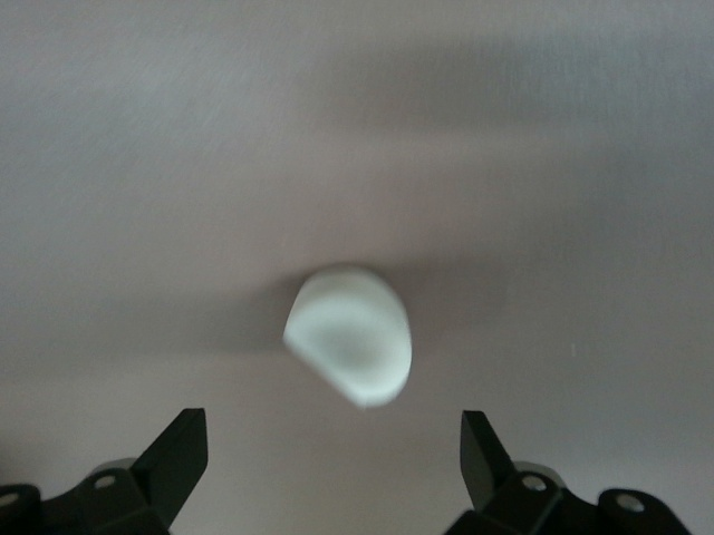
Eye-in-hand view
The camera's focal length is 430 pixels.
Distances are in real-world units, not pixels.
* **point-to-point distance point x=671, y=144–point x=99, y=419:** 33 centimeters
* **which nearer point x=671, y=144 or point x=562, y=495:** point x=562, y=495
* **depth reading for point x=262, y=210:** 20 centimeters
* **point x=549, y=363 depth estimate:** 24 centimeters
* **est. distance point x=562, y=495 to point x=290, y=376:** 16 centimeters
* **which nearer point x=158, y=485 or point x=99, y=419:** point x=158, y=485
* **point x=290, y=376 distance from viewpoint:** 24 centimeters
